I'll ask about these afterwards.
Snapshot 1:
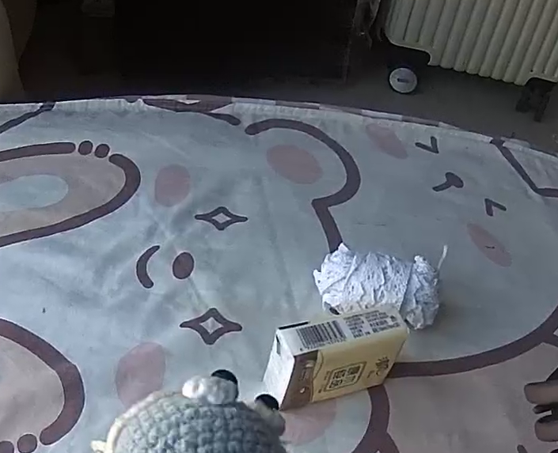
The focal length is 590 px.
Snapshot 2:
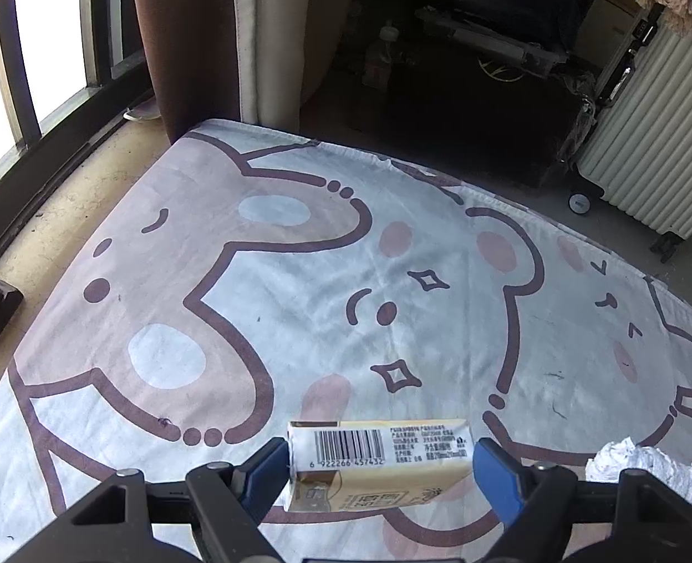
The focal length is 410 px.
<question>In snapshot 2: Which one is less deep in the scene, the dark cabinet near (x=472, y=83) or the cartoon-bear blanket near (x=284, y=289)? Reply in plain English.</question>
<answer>Of the dark cabinet near (x=472, y=83) and the cartoon-bear blanket near (x=284, y=289), the camera is closer to the cartoon-bear blanket.</answer>
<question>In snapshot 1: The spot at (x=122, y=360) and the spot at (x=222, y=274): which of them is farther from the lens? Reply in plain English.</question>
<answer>Seen from the camera, of the spot at (x=122, y=360) and the spot at (x=222, y=274) the further one is the spot at (x=222, y=274).</answer>
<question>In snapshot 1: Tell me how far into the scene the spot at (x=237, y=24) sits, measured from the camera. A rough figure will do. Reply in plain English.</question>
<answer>From the look of it, the spot at (x=237, y=24) is 82 cm from the camera.</answer>
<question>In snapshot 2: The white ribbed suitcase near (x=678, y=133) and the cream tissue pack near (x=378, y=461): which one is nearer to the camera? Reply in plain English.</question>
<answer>Comparing the white ribbed suitcase near (x=678, y=133) with the cream tissue pack near (x=378, y=461), the nearer to the camera is the cream tissue pack.</answer>
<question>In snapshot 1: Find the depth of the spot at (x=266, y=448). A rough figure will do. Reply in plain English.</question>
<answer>The camera is separated from the spot at (x=266, y=448) by 13 cm.</answer>
